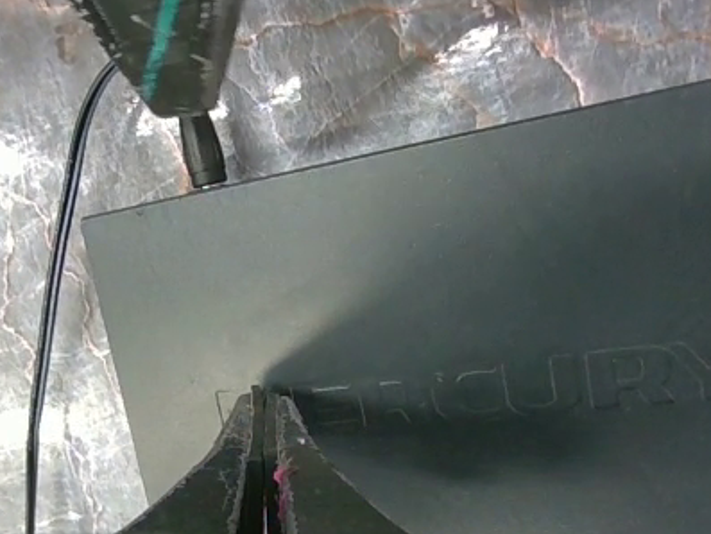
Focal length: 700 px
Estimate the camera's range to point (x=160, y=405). 15.7 centimetres
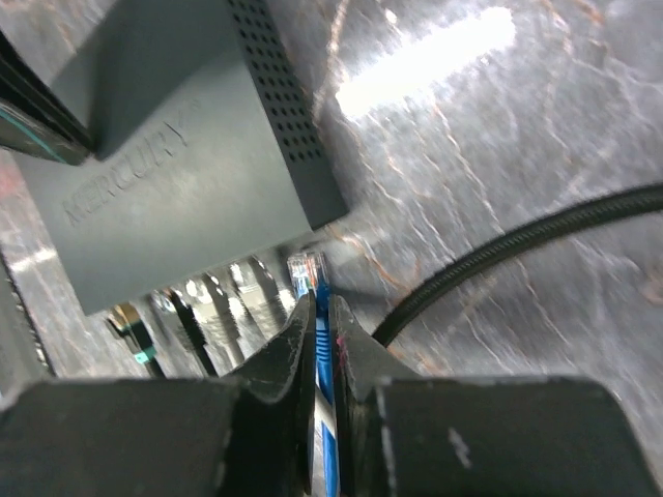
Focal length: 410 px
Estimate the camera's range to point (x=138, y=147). 15.4 centimetres
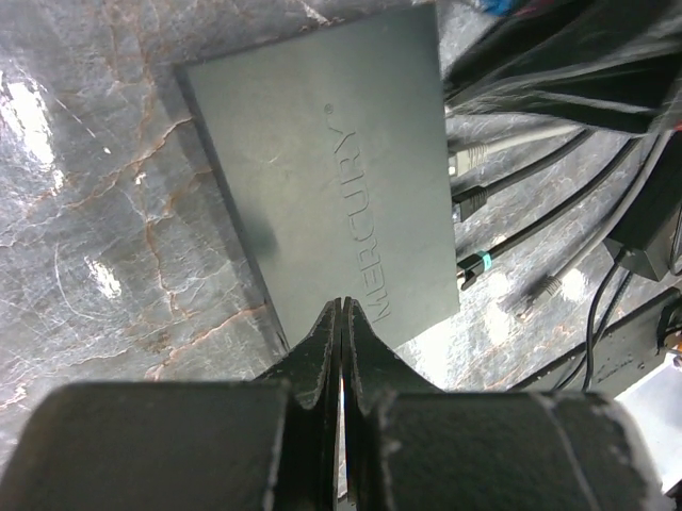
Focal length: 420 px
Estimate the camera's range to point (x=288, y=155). 15.6 centimetres
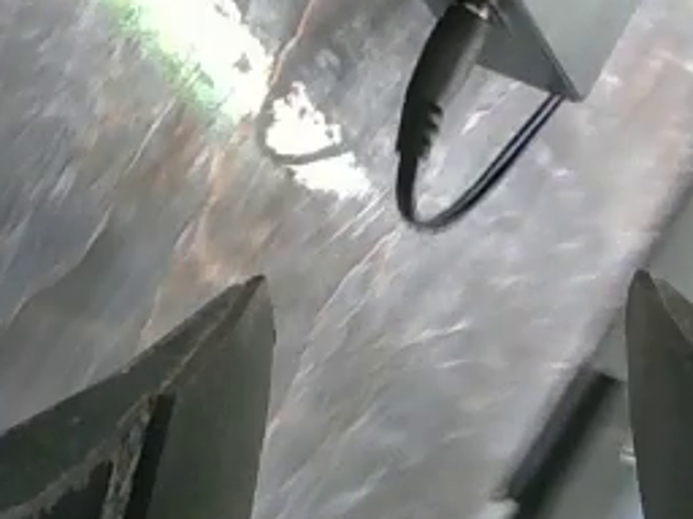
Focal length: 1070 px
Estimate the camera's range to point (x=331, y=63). 17.3 centimetres
